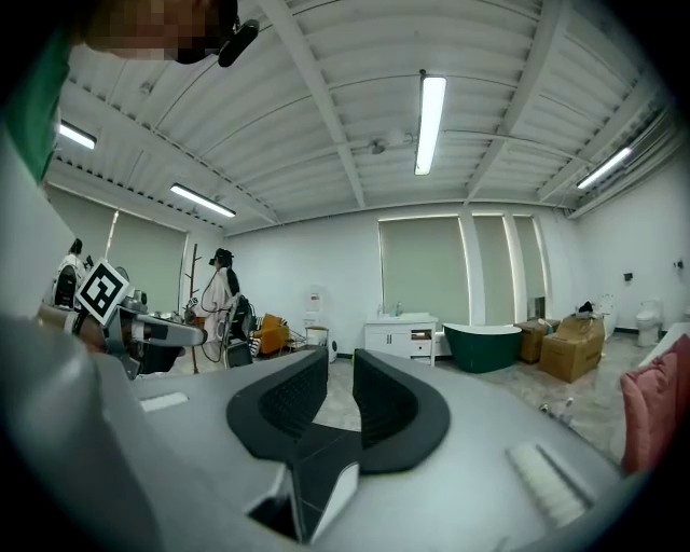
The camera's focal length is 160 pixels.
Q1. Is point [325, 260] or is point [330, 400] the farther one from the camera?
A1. point [325, 260]

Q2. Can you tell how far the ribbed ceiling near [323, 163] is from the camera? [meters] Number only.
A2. 1.97

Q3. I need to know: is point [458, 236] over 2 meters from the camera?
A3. Yes

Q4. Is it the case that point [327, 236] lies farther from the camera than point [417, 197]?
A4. Yes

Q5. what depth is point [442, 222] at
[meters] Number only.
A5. 2.65

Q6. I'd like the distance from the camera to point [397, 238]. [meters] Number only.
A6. 2.84

